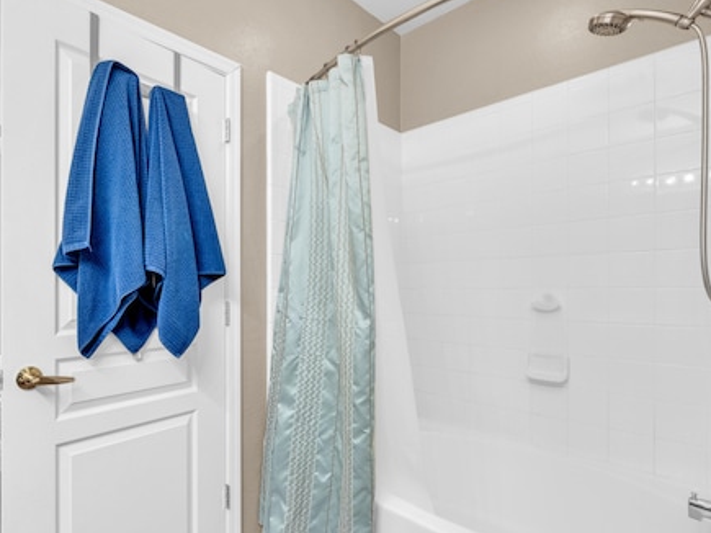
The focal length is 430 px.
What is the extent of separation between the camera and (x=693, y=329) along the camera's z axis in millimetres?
1741

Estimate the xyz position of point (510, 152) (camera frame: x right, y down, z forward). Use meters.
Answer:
(0.70, -0.52, 2.17)

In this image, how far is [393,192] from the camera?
2.49m

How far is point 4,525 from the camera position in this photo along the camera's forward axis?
1.01 m

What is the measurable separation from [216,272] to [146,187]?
0.34 meters

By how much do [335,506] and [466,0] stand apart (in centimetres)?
239

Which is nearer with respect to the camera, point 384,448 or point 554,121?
point 384,448

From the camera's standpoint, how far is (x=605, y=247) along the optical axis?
192cm

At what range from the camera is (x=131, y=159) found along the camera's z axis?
121 centimetres

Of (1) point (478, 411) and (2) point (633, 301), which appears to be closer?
(2) point (633, 301)

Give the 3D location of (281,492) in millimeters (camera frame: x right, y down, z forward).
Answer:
(-279, 842, 1559)

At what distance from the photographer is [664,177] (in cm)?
181

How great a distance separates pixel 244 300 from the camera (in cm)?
166

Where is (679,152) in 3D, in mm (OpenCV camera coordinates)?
(1156, -408, 1787)

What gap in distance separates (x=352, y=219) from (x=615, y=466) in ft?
4.70

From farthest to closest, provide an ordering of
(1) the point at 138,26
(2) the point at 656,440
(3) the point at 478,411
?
(3) the point at 478,411 > (2) the point at 656,440 > (1) the point at 138,26

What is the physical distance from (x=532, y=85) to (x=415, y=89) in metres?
0.64

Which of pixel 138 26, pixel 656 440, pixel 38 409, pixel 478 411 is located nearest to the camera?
pixel 38 409

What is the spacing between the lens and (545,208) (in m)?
2.06

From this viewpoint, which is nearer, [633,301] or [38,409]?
[38,409]

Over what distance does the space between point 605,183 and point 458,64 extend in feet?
3.19

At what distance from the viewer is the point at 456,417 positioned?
2269 millimetres

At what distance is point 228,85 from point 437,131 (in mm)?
1215
